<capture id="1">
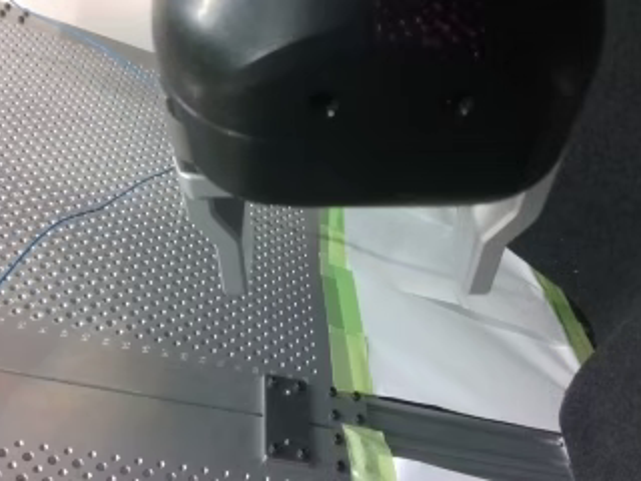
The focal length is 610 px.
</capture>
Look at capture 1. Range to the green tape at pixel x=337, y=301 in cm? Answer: 80.8 centimeters
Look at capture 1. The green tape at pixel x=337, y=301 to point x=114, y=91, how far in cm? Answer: 50.4 centimeters
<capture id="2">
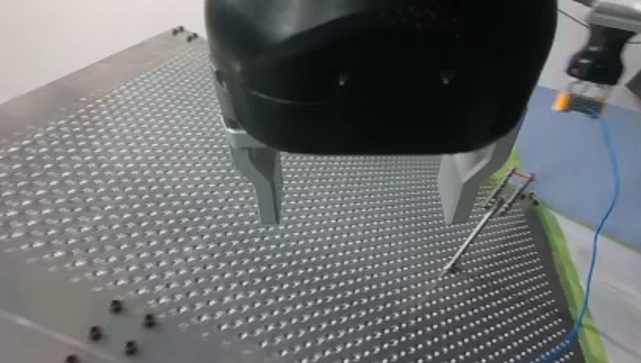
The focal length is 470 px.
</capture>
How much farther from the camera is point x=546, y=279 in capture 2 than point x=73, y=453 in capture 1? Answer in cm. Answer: 24.9 centimeters
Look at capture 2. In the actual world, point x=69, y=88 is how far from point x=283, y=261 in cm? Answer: 36.4 centimeters
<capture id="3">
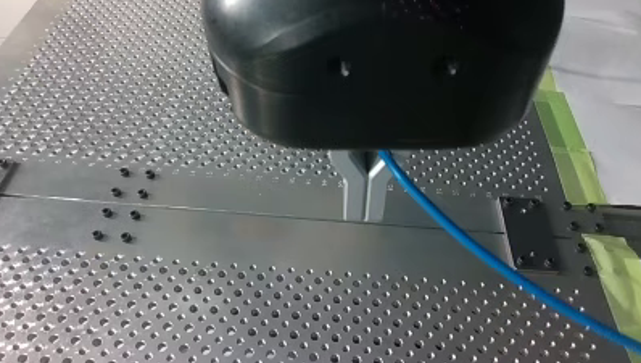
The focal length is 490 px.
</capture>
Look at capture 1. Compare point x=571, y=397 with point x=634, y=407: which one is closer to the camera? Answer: point x=634, y=407
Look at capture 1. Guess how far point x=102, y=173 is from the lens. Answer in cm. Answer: 81.3 centimeters
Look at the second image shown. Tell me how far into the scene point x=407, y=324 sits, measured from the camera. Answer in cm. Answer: 53.1 centimeters
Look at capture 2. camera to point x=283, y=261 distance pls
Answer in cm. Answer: 53.3 centimeters
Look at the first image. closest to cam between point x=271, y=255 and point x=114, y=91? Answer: point x=271, y=255
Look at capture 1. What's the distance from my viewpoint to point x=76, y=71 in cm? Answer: 97.5 centimeters
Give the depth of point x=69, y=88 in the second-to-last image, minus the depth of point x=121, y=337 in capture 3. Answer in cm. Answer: 17.7 centimeters
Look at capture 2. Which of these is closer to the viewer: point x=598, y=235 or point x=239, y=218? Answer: point x=239, y=218
